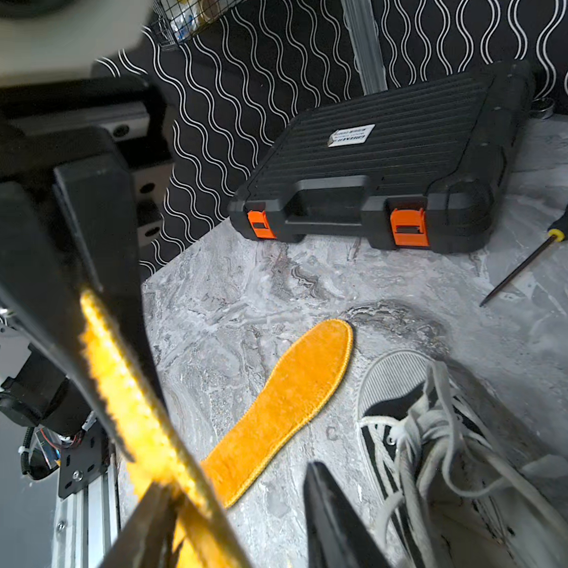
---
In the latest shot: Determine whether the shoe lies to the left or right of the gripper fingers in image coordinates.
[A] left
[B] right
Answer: B
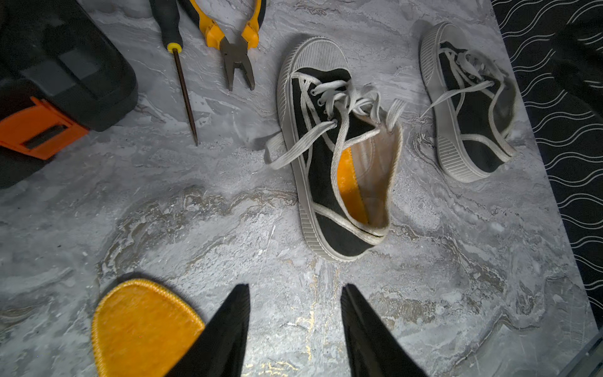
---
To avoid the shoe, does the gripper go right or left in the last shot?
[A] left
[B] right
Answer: A
